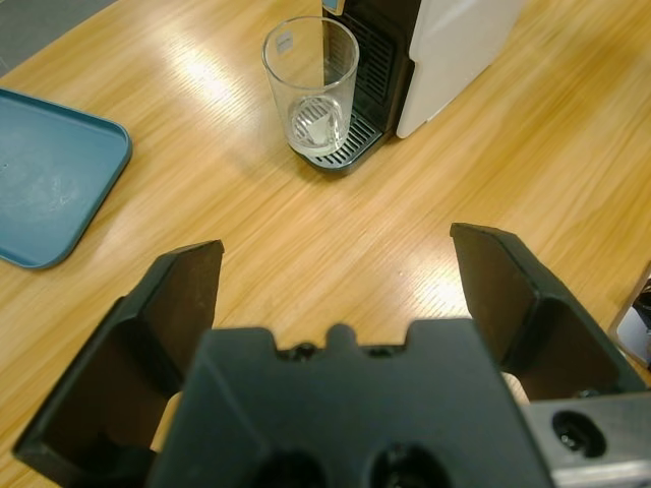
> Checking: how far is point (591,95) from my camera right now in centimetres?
around 36 centimeters
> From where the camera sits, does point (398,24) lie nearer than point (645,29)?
yes
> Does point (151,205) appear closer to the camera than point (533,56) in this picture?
yes
